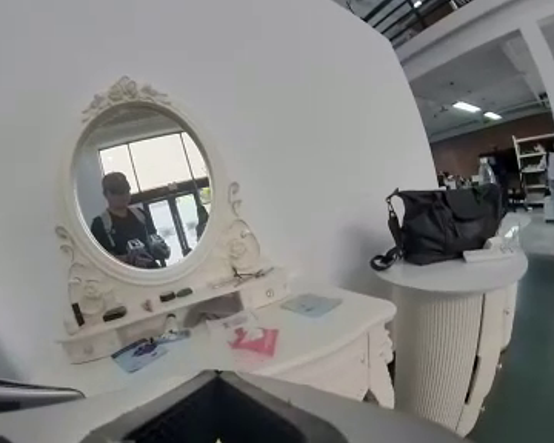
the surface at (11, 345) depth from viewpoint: 35.2 cm
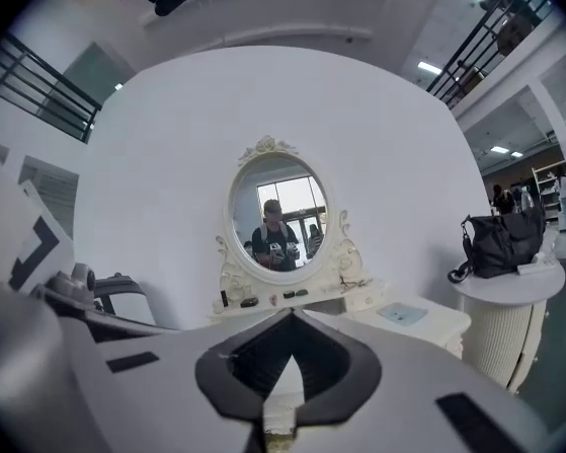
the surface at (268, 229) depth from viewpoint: 69.5 cm
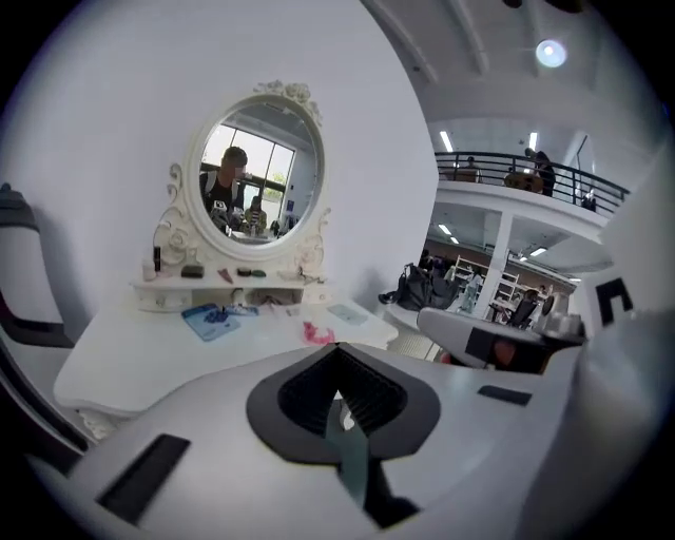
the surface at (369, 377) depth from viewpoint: 7.4 cm
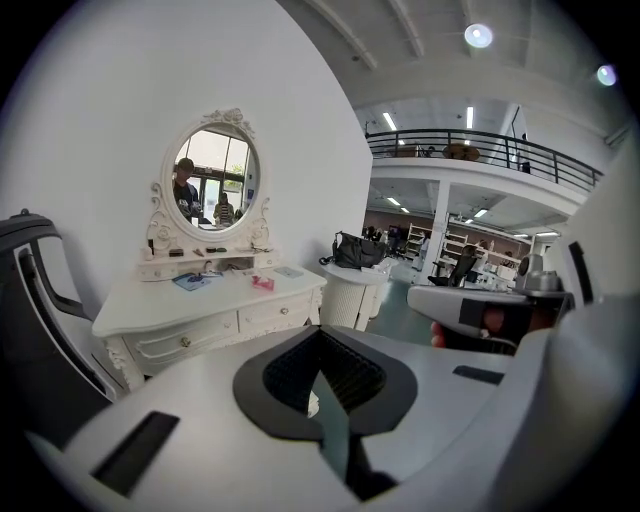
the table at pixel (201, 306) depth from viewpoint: 40.7 cm
